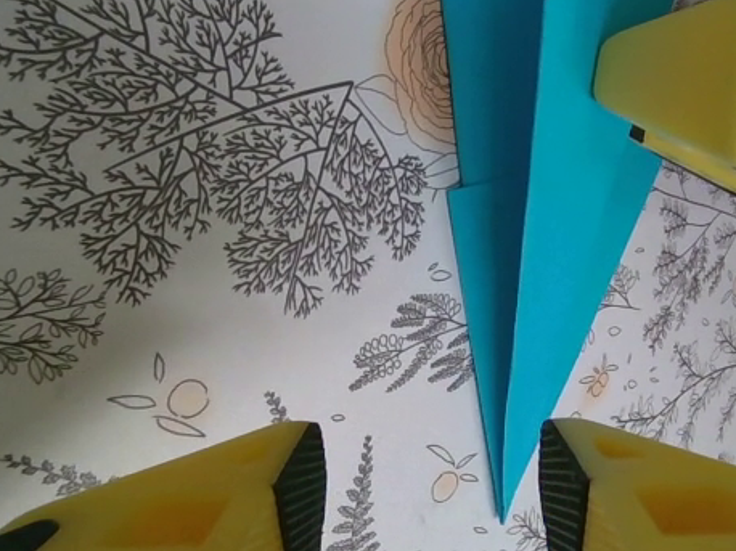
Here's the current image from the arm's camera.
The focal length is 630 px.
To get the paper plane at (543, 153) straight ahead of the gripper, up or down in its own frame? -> It's up.
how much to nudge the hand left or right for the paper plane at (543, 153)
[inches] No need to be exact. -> It's 1 in to the right.
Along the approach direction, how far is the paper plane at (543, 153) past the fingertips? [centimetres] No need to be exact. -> That'd be 6 cm.
